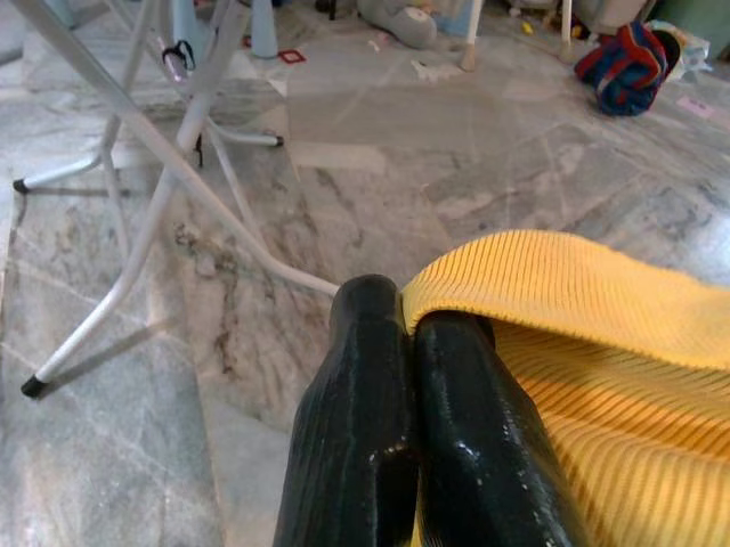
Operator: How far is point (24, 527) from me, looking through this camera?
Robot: Point (24, 527) is at a depth of 0.632m.
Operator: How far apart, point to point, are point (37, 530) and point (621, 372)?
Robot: The segment joining point (37, 530) and point (621, 372) has a length of 0.812m.
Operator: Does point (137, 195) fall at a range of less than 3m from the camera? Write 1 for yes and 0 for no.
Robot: 1
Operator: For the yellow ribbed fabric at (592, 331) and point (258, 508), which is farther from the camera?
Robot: Of the two, the yellow ribbed fabric at (592, 331) and point (258, 508), the farther is point (258, 508).
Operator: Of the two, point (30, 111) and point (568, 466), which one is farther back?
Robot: From the camera's viewpoint, the farther of point (30, 111) and point (568, 466) is point (30, 111).
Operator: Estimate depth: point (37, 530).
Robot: The z-distance from the camera to point (37, 530) is 0.632m.
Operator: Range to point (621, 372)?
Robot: Measured from the camera, point (621, 372) is 0.091m away.
